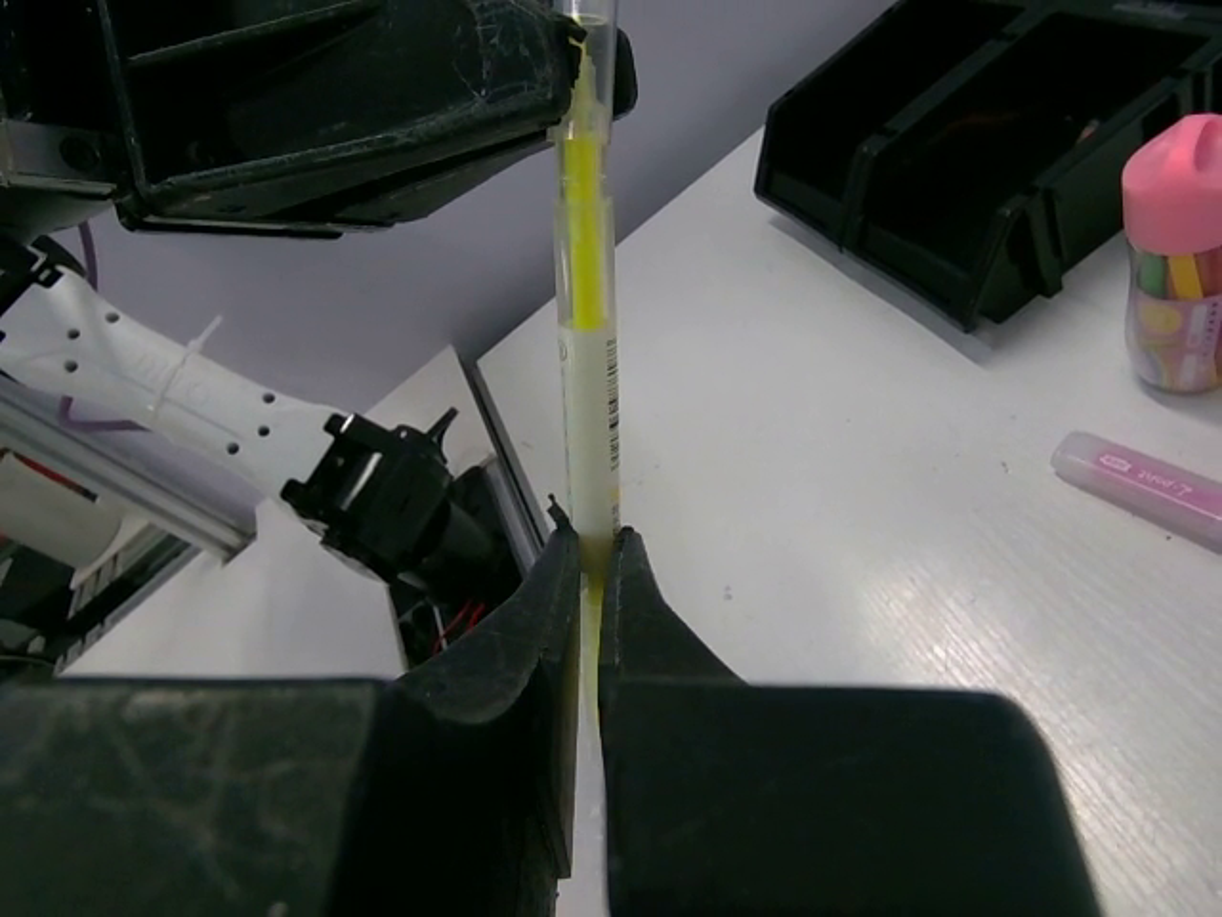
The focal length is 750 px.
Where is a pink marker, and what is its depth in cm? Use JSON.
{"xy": [1180, 501], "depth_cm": 31.1}
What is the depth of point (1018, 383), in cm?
40.2
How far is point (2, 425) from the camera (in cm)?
60.6
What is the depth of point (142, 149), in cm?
12.6
